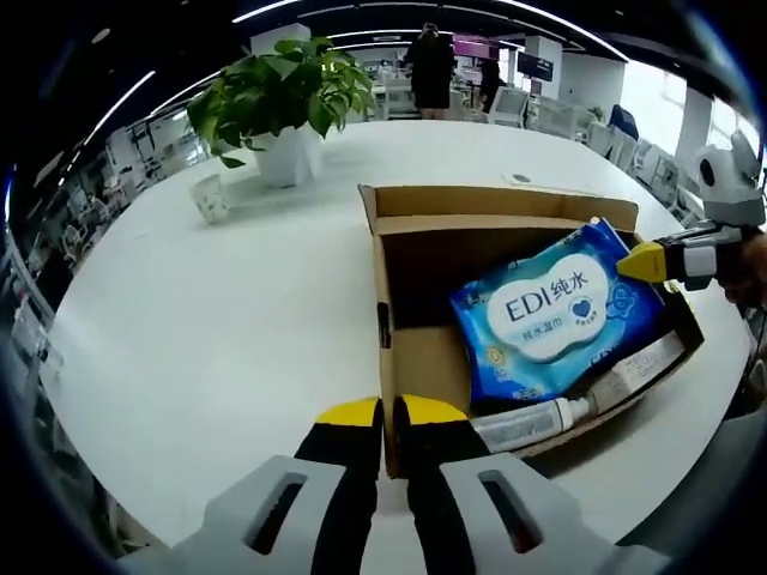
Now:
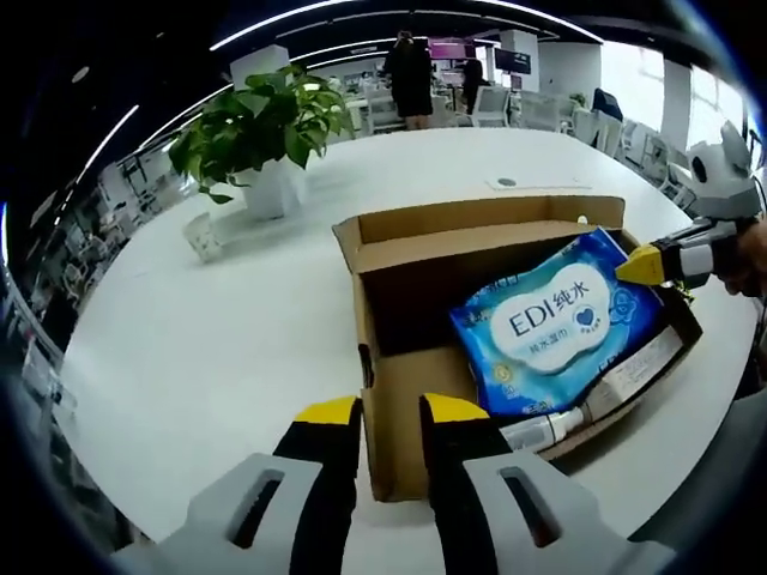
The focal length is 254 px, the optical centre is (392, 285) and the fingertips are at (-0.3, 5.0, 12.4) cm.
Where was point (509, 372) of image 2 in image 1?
[502, 356]
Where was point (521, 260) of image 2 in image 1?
[526, 247]
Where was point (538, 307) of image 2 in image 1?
[535, 294]
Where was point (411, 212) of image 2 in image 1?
[429, 191]
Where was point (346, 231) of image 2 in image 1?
[368, 195]
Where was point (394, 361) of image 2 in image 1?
[402, 334]
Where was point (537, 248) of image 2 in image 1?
[542, 236]
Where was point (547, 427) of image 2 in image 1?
[555, 413]
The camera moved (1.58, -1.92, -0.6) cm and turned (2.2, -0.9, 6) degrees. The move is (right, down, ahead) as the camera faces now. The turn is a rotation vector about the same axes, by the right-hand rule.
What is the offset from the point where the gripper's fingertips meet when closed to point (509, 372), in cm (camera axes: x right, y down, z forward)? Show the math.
Match in image 1: (502, 356)
Lens distortion: too large to triangulate
Depth ≈ 15.9 cm
Right of the camera ≈ 8.3 cm
Down from the camera ≈ 6.2 cm
Offset = (right, down, depth) - fingertips = (8.3, 6.2, 15.9) - (-0.3, 5.0, 12.4) = (8.6, 1.2, 3.5) cm
Is that point where the fingertips would close? no
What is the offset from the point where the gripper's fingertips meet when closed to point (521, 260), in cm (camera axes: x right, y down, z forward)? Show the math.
Match in image 1: (526, 247)
Lens distortion: too large to triangulate
Depth ≈ 20.0 cm
Right of the camera ≈ 11.3 cm
Down from the camera ≈ -2.1 cm
Offset = (right, down, depth) - fingertips = (11.3, -2.1, 20.0) - (-0.3, 5.0, 12.4) = (11.6, -7.1, 7.6) cm
Is that point where the fingertips would close? no
